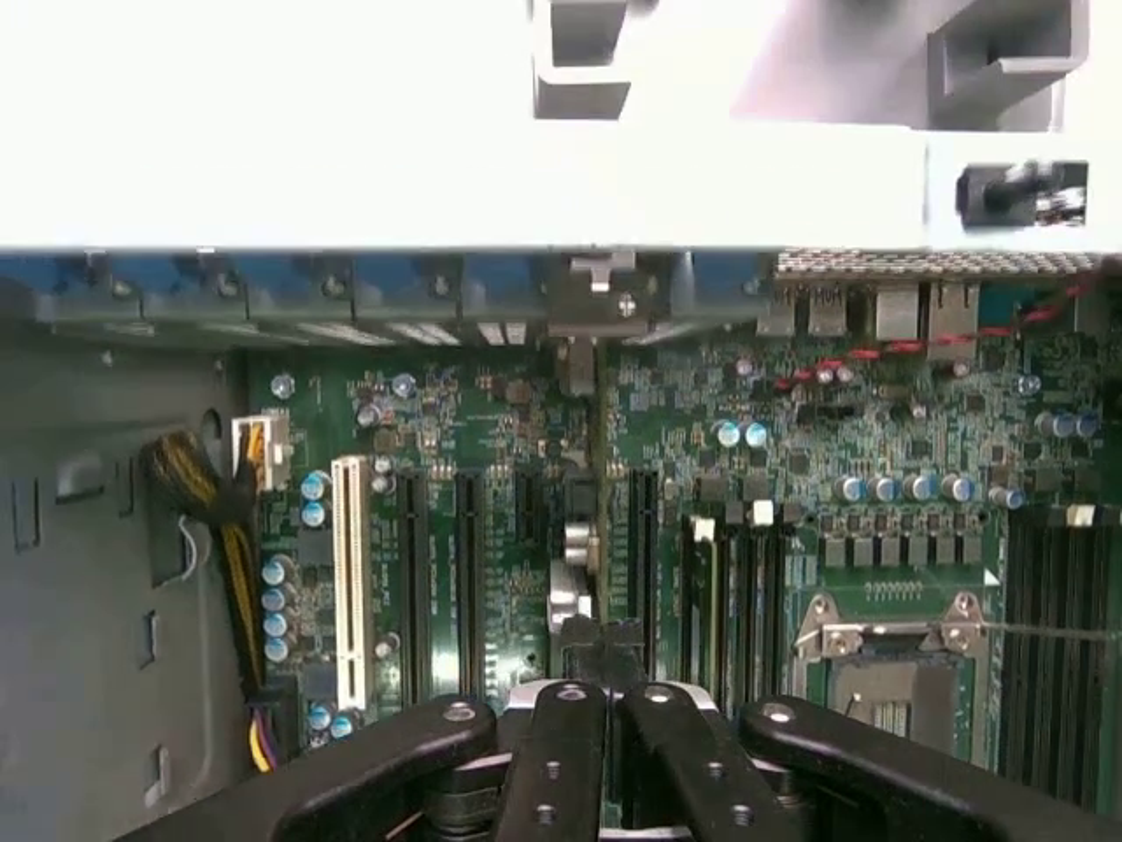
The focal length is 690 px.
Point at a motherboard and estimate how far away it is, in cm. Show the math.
Position in the image: (835, 534)
Edge pixels: (263, 552), (1109, 570)
Size in the image = √((1109 − 263)² + (570 − 552)²) = 846 px
True size ≈ 31.3 cm
Distance = focal length × true size / size in the image = 690 × 31.3 / 846 = 25.5 cm
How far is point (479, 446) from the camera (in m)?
0.24
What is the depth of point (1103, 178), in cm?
9.9
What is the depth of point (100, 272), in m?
0.13
